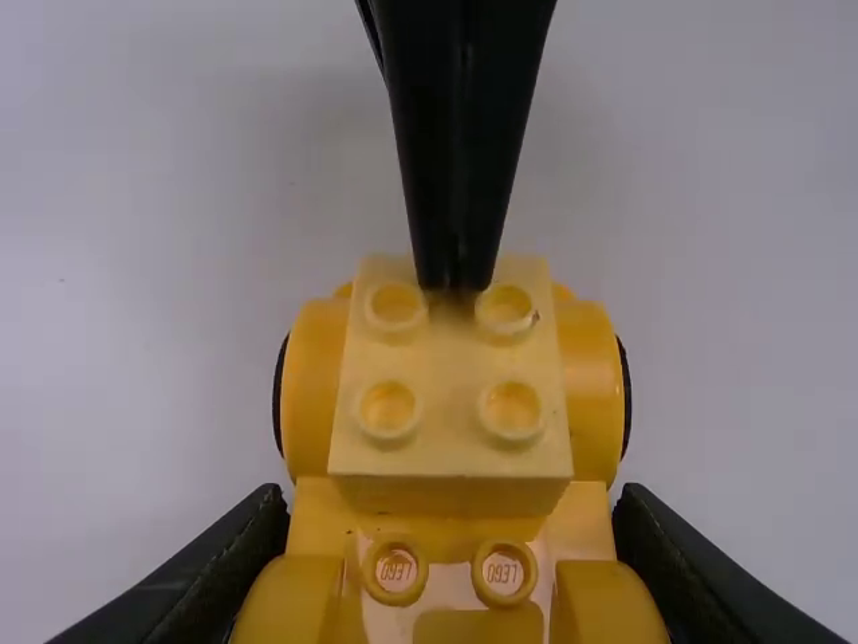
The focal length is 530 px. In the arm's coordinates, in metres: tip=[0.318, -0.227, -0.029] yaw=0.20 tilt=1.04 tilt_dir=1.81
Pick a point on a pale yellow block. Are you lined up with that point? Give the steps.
Pale yellow block: at (451, 383)
Going straight down, the gripper lands at: (443, 517)
Gap right in the picture ~ 0.003 m
Gap up in the picture ~ 0.012 m
Picture right, in the arm's axes = (cos(yaw), sin(yaw)) = (cos(0.20), sin(0.20)) = (0.980, 0.199)
Picture up, in the arm's axes = (-sin(yaw), cos(yaw)) = (-0.199, 0.980)
Move = gap right * picture right + gap up * picture up = 0.003 * (0.980, 0.199) + 0.012 * (-0.199, 0.980) = (0.001, 0.012) m
Goal = tip + move = (0.318, -0.227) + (0.001, 0.012) = (0.319, -0.215) m
Length of the move = sqrt(0.001**2 + 0.012**2) = 0.012 m
Lined up (within 0.02 m)? 0.012 < 0.02, so yes
